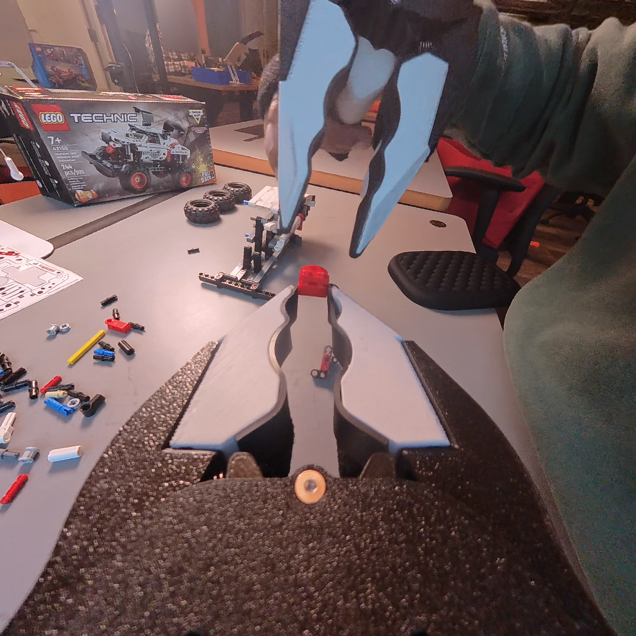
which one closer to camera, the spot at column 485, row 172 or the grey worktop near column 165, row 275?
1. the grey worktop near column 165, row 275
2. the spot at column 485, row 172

1

